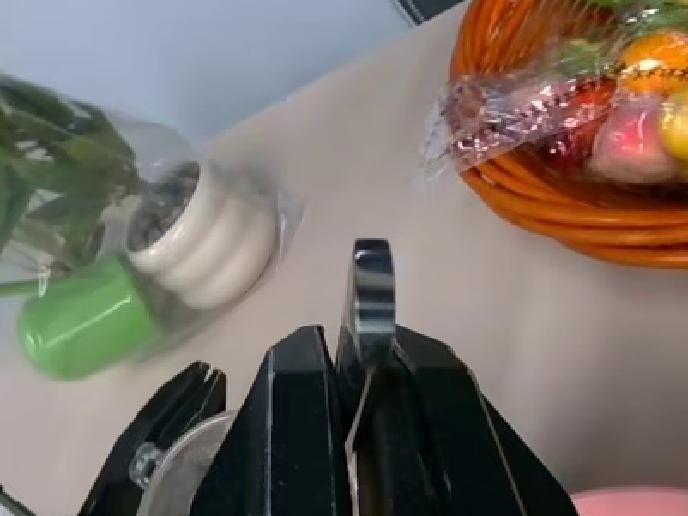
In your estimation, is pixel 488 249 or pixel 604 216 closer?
pixel 604 216

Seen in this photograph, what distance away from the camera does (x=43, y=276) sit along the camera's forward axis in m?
0.414

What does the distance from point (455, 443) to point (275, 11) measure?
0.712 meters

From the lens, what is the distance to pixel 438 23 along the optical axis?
20.43 inches

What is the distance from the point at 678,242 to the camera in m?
0.220

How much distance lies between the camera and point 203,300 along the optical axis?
46.3 cm

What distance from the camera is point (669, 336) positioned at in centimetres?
26.7

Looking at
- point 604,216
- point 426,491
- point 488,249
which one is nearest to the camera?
point 426,491

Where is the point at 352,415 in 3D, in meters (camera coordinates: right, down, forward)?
(0.001, 0.018, 0.078)

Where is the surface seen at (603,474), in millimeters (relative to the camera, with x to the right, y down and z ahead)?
(94, 79, 252)

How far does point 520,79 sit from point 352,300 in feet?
0.774

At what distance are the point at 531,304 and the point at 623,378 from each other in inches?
2.29

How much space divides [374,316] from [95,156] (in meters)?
0.357

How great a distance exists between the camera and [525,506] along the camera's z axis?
0.064m

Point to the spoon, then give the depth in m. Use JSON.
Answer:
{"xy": [369, 295], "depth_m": 0.074}

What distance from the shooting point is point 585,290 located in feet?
0.990

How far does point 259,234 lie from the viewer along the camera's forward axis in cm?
46.4
